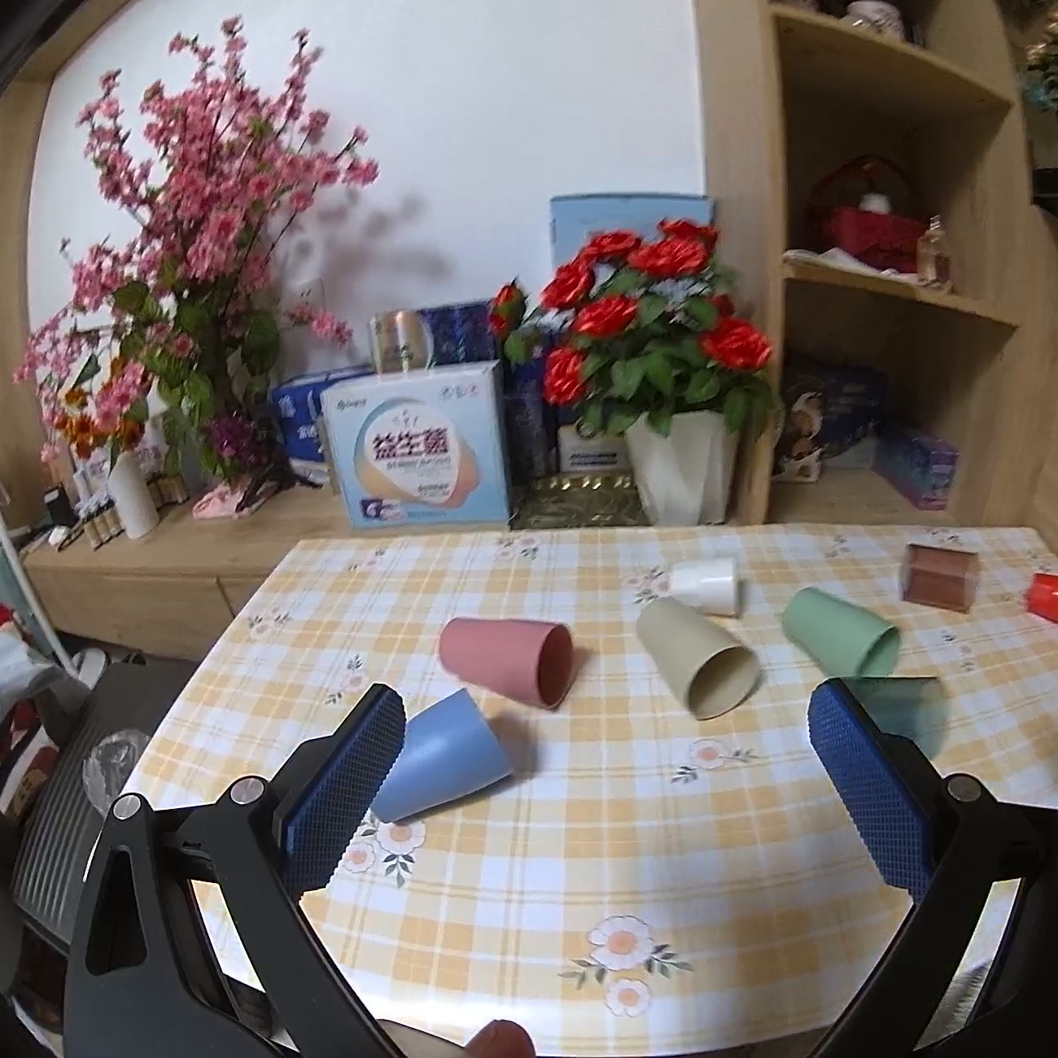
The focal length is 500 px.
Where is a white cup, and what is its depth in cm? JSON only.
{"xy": [704, 585], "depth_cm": 48.1}
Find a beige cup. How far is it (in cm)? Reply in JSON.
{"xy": [668, 637], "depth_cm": 40.7}
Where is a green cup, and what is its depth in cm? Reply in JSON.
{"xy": [849, 640], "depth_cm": 38.1}
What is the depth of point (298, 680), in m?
0.421
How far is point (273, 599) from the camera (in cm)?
54.2
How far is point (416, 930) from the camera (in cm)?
22.8
